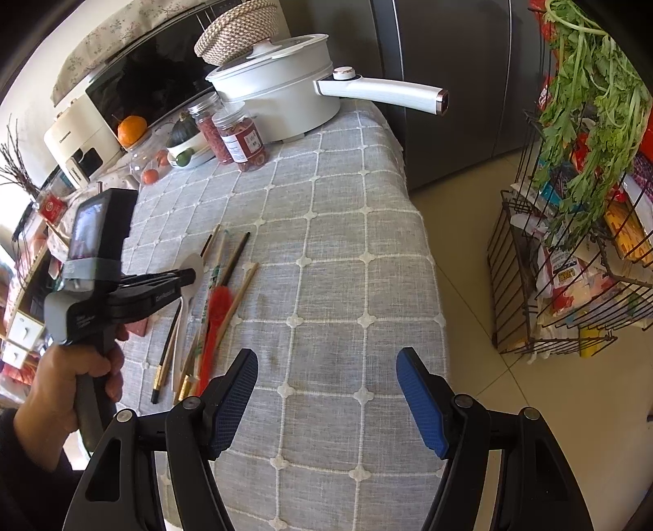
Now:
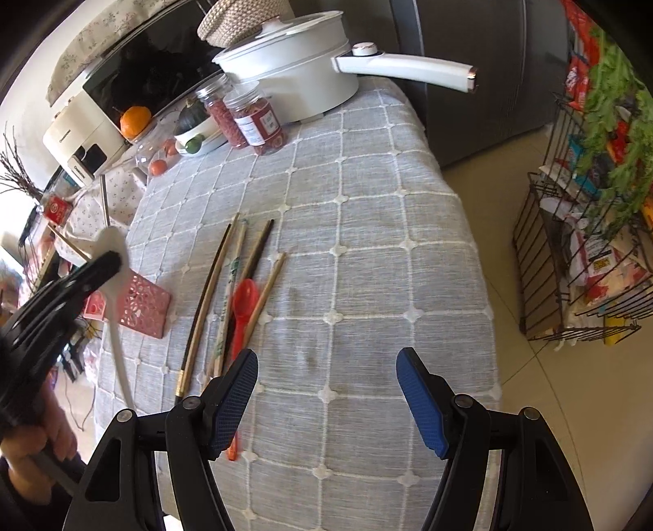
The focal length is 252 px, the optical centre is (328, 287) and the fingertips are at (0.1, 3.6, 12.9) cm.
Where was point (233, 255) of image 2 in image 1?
[212, 263]
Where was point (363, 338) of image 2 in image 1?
[321, 340]
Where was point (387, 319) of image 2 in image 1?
[342, 324]
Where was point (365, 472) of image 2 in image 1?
[318, 465]
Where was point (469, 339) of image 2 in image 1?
[419, 344]
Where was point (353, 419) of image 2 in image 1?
[309, 413]
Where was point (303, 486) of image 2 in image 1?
[262, 475]
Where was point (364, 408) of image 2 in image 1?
[319, 404]
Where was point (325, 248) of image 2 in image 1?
[292, 260]
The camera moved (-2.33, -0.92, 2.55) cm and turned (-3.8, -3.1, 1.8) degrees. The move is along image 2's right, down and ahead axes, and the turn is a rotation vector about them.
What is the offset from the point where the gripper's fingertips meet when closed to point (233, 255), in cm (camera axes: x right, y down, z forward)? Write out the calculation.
In image 1: (212, 263)
Lens distortion: small
With the camera's turn undone = (212, 263) rotated by (3.8, 3.1, -1.8) degrees = (226, 250)
Shift in x = 226 - 233 = -7 px, too small to triangulate
Estimated depth ≈ 29.2 cm
Right of the camera ≈ -11.7 cm
Down from the camera ≈ -3.9 cm
From the fingertips = (right, down, depth) - fingertips = (-11.7, -3.9, 29.2) - (0.1, 3.6, 12.9) = (-11.8, -7.5, 16.3) cm
If I closed now, would that point be between the fingertips? no
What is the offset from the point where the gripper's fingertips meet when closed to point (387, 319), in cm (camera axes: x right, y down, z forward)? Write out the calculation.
In image 1: (342, 324)
Lens distortion: small
With the camera's turn undone = (342, 324) rotated by (3.8, 3.1, -1.8) degrees = (356, 307)
Shift in x = 356 - 387 = -31 px
Pixels from centre = 356 - 328 = 28 px
Depth = (focal length · move right - pixels from centre · move ahead) / shift = (252 · (-2.33) - 28 · 2.55) / (-31) = (-587.16 - 71.4) / (-31) = -658.56 / (-31) = 21.2 cm
Right of the camera = (x - centre x) · depth / focal length = (387 - 328) · 21.2 / 252 = 5.0 cm
Down from the camera = (y - centre y) · depth / focal length = (319 - 287) · 21.2 / 252 = 2.7 cm
From the fingertips = (right, down, depth) - fingertips = (5.0, 2.7, 21.2) - (0.1, 3.6, 12.9) = (4.9, -0.9, 8.3) cm
If I closed now, would that point be between the fingertips? no
